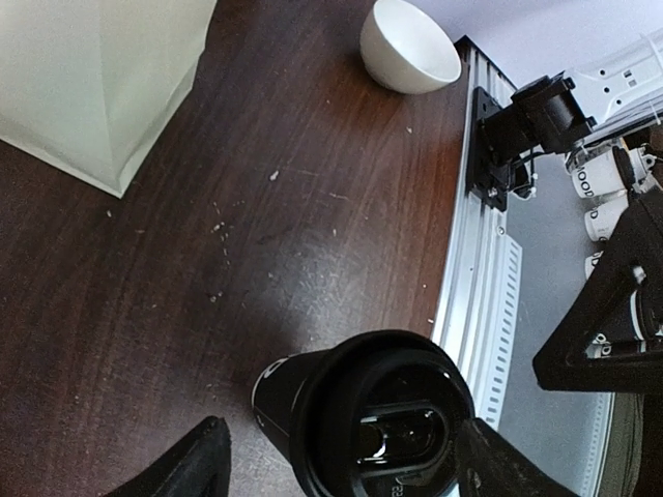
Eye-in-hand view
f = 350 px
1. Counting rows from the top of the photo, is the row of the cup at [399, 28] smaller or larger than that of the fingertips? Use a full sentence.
The row number is smaller for the cup at [399, 28].
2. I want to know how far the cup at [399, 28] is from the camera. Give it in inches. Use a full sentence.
The picture puts the cup at [399, 28] at a depth of 13 inches.
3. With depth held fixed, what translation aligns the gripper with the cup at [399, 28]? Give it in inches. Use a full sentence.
Getting the TCP in line with the cup at [399, 28] takes 2 inches to the right and 7 inches up.
